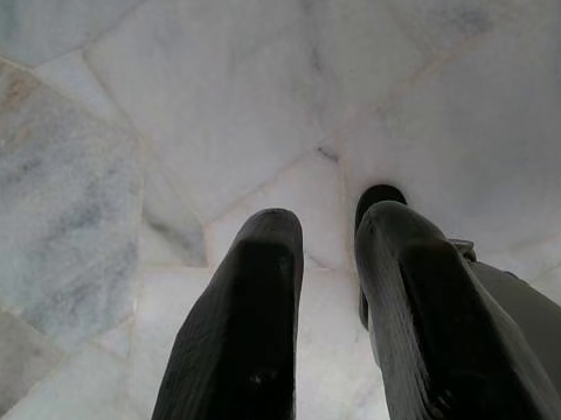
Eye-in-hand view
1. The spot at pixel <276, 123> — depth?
64.8 cm
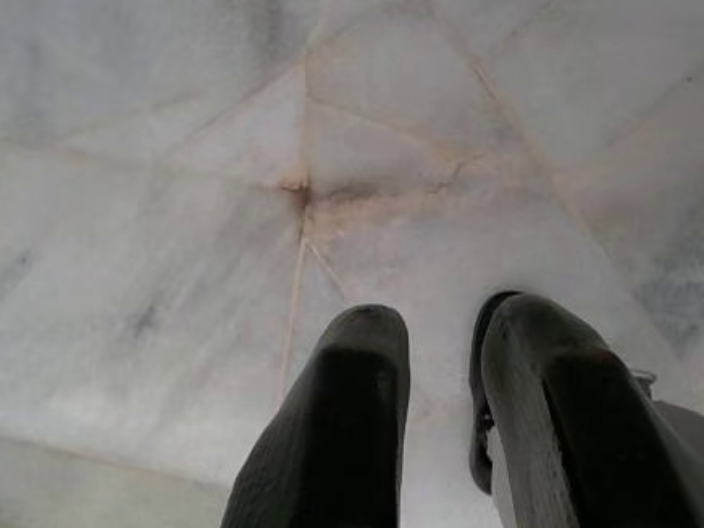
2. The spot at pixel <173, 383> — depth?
71.5 cm
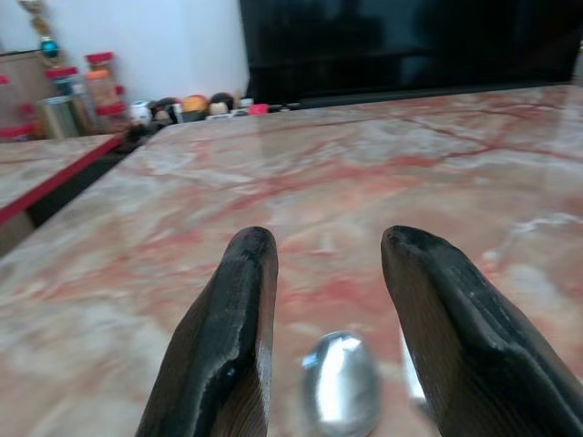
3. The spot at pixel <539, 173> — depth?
39.4 cm
